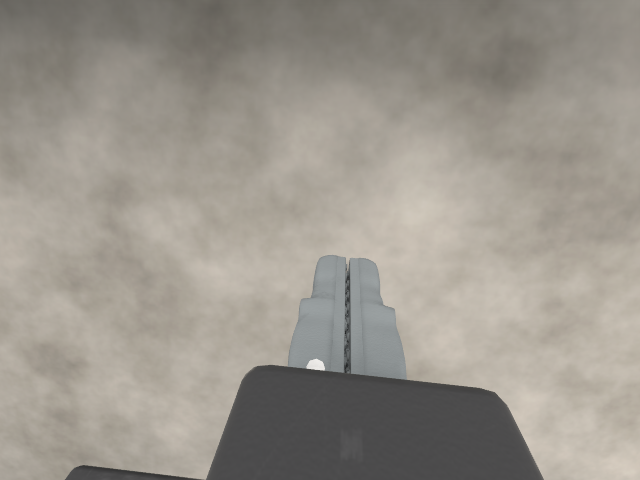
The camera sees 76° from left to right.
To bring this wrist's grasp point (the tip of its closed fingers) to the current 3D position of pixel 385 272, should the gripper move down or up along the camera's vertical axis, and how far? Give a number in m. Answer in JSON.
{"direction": "down", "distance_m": 0.044}

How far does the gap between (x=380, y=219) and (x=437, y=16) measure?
316mm

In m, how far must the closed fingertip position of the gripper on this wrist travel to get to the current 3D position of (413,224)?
0.560

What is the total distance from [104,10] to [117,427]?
829 mm

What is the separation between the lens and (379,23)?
603 millimetres

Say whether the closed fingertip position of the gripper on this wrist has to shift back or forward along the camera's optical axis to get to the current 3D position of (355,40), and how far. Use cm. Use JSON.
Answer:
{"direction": "forward", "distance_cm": 44.5}

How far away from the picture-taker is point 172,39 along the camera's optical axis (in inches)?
24.77

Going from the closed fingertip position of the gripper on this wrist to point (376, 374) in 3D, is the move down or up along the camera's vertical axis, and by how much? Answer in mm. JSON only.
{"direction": "down", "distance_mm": 17}

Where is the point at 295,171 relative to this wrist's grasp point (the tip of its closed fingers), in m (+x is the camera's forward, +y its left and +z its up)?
(0.520, 0.052, 0.129)

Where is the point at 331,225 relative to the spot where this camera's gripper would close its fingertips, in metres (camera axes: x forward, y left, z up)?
(0.548, -0.010, 0.040)

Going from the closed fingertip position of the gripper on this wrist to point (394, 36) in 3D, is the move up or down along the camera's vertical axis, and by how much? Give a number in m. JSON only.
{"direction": "up", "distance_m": 0.316}

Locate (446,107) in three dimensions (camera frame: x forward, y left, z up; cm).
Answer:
(63.6, -19.6, 20.5)

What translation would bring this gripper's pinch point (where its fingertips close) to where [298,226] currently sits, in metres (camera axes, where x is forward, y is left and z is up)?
(0.553, 0.048, 0.038)

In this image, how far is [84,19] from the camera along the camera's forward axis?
2.060 ft

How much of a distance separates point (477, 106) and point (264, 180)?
35.9cm

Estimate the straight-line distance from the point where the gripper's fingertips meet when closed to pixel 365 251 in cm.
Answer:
56.5

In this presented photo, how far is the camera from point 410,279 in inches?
29.19

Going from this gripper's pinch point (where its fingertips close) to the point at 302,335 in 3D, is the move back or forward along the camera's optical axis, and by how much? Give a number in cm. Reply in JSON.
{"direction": "back", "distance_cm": 5.8}

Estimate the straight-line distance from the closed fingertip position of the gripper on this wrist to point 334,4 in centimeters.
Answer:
56.0

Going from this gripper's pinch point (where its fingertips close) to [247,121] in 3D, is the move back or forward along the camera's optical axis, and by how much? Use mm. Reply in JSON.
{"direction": "forward", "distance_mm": 496}
